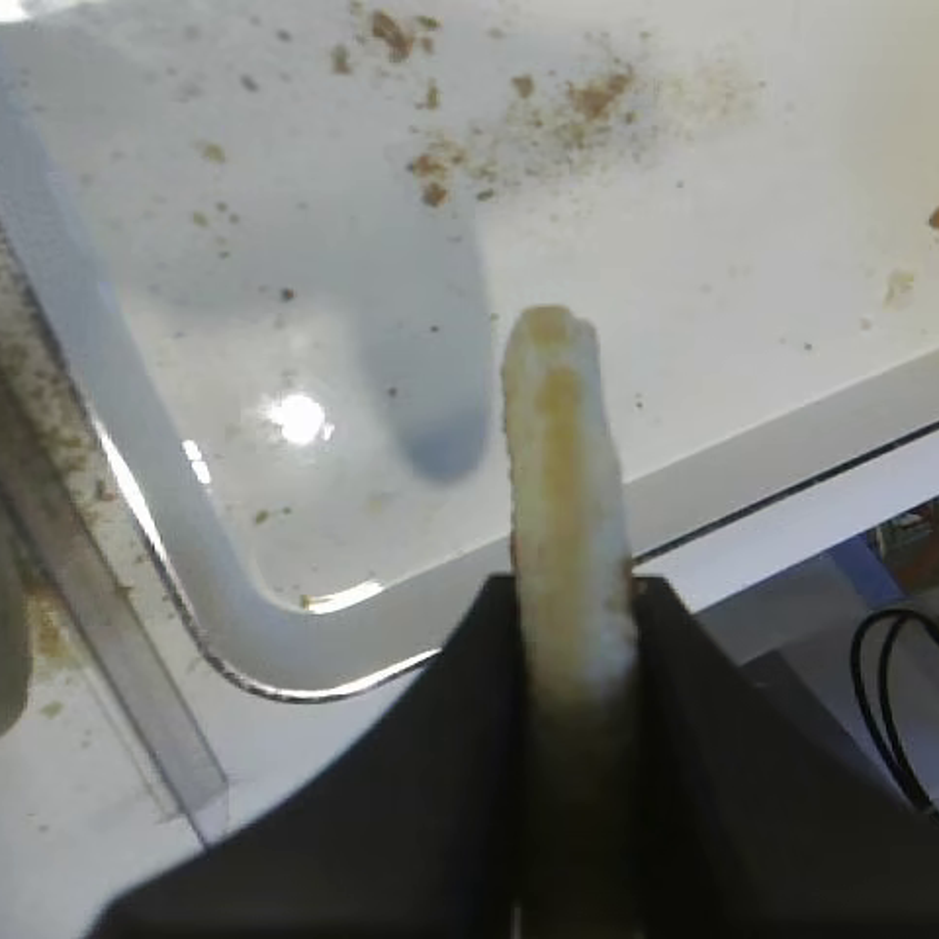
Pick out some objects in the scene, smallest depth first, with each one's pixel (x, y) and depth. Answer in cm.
- brown crumb: [339, 55], 20.9 cm
- brown crumb: [425, 165], 22.0 cm
- brown crumb: [593, 100], 22.9 cm

